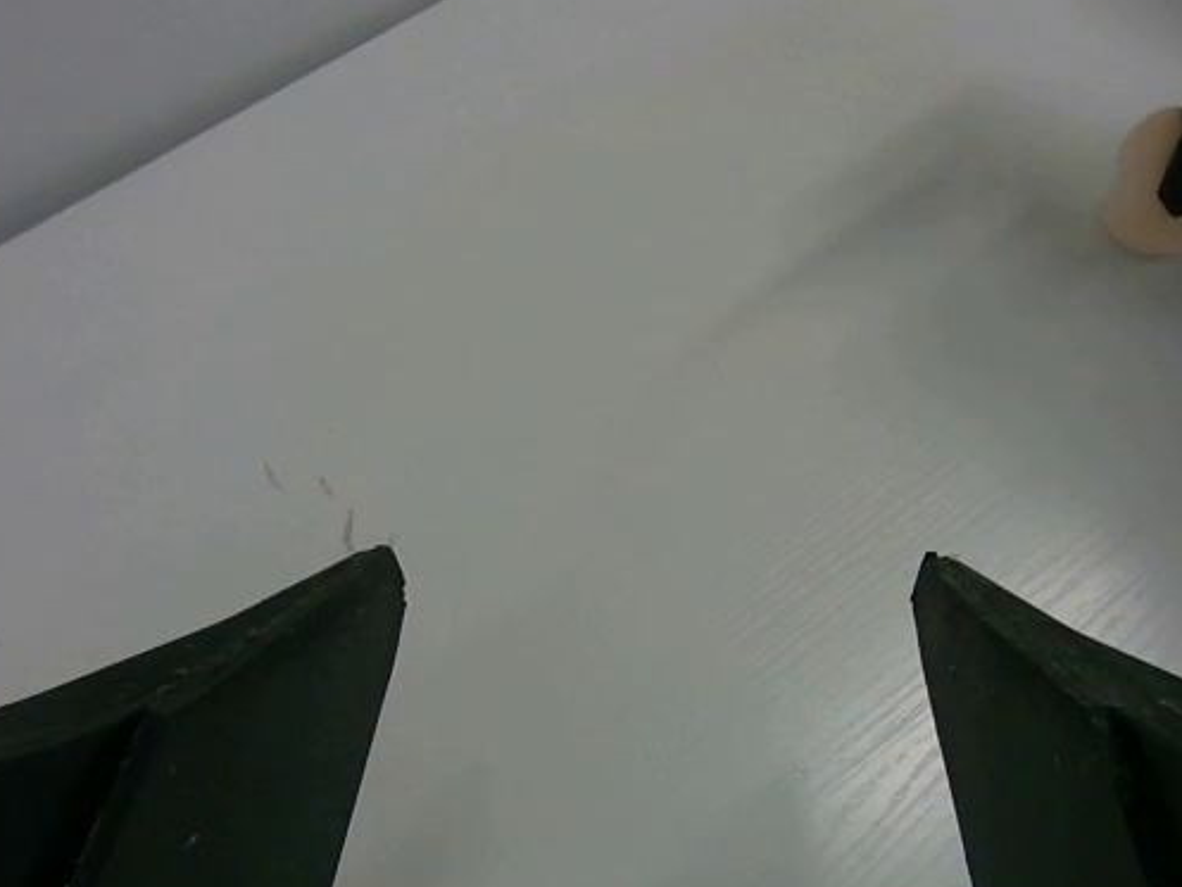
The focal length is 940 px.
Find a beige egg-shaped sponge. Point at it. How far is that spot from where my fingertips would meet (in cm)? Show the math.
Where the fingertips would meet: at (656, 573), depth ≈ 14.9 cm
Beige egg-shaped sponge: at (1135, 217), depth ≈ 35.1 cm
Ahead = object depth - fingertip depth = 35.1 - 14.9 = 20.2 cm
Right of the fingertips ≈ 17.2 cm
Down from the fingertips ≈ -10.9 cm
Distance = √(ahead² + right² + down²) = √(20.2² + 17.2² + (-10.9)²) = 28.7 cm
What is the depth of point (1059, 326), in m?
0.352
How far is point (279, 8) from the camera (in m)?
0.410
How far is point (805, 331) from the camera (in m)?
0.357
